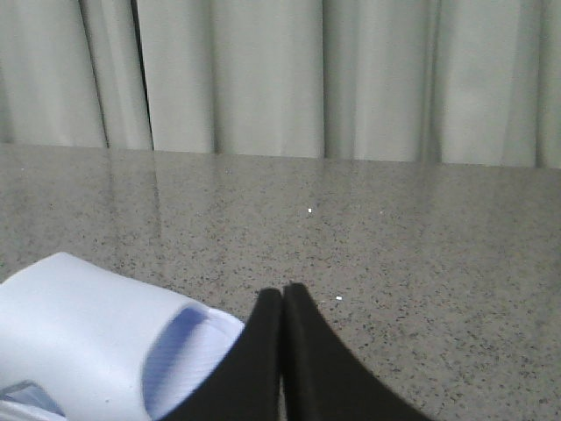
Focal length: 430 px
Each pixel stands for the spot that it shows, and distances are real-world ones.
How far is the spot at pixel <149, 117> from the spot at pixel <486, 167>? 49.1 cm.
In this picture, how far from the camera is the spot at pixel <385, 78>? 58.3 cm.
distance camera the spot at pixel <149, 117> 65.5 cm.
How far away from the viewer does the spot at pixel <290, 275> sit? 32.4 cm.
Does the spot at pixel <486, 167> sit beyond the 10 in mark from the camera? Yes.
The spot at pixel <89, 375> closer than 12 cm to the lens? No.
